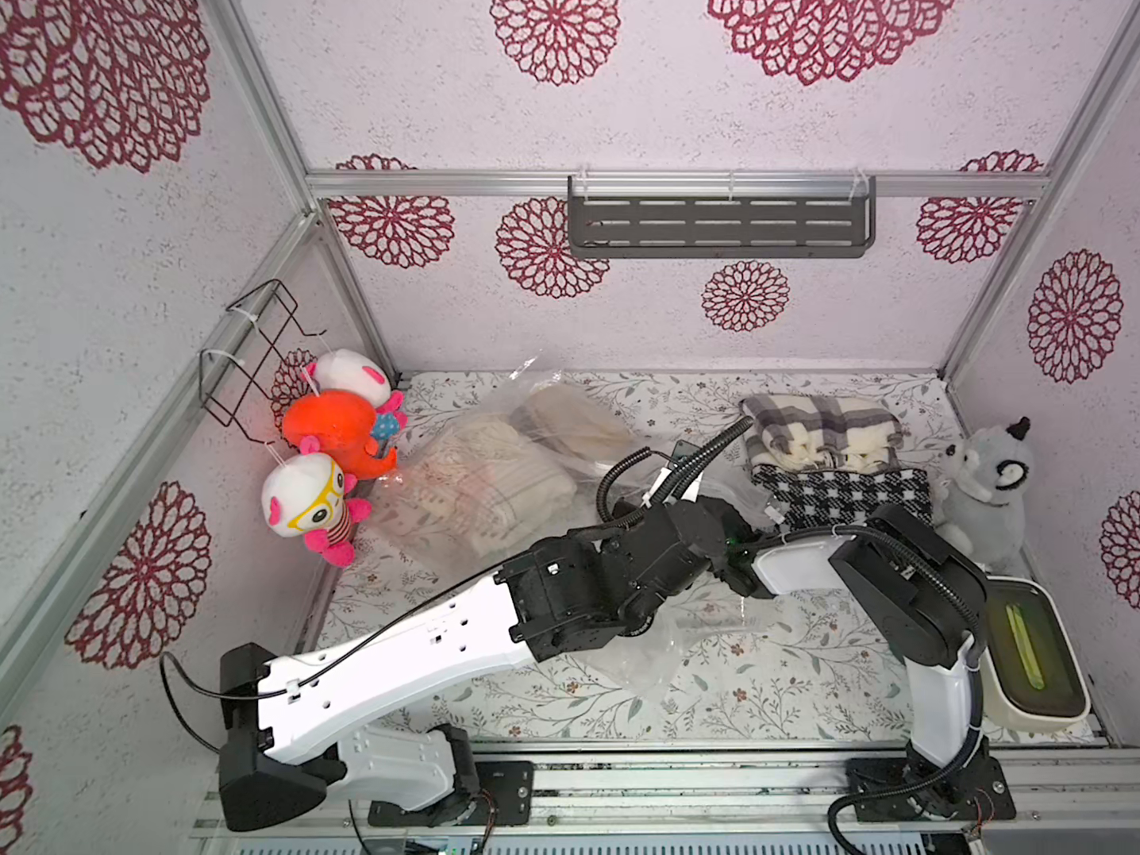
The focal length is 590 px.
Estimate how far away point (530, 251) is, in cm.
106.1
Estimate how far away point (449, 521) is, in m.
0.982
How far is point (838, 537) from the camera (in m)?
0.599
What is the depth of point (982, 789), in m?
0.750
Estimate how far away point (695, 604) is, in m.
0.924
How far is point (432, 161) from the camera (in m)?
0.931
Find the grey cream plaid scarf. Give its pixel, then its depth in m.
(840, 433), 1.059 m
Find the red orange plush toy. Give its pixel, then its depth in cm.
(342, 423), 89.0 cm
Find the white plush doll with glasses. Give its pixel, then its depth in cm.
(302, 495), 81.1 cm
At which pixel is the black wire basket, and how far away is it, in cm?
(257, 338), 80.6 cm
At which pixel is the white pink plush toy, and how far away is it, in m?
(351, 369), 0.958 m
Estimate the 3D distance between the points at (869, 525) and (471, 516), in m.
0.622
